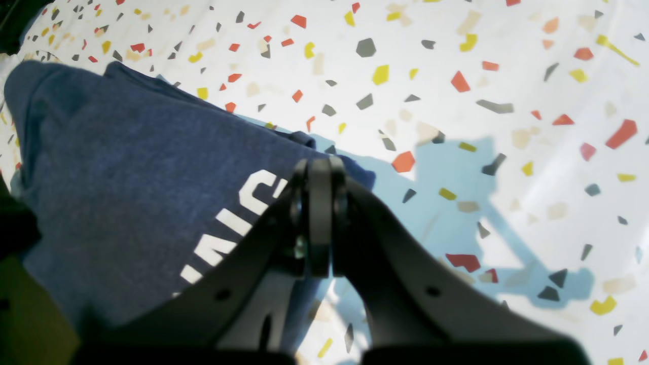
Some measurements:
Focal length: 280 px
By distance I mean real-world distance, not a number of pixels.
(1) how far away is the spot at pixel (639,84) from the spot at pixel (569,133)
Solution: Around 4.8 cm
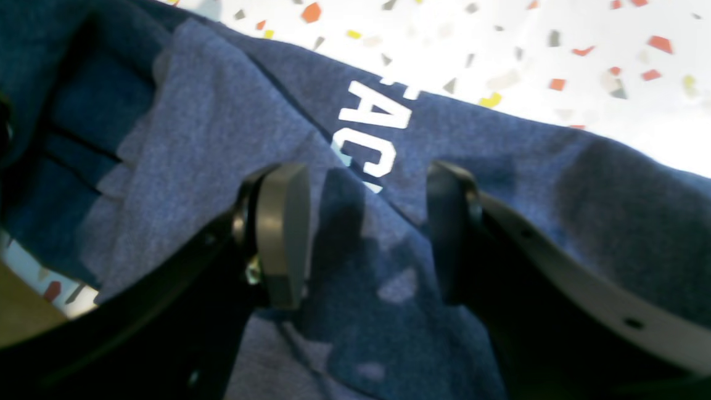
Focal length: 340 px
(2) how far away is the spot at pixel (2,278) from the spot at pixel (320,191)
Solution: Around 20.5 cm
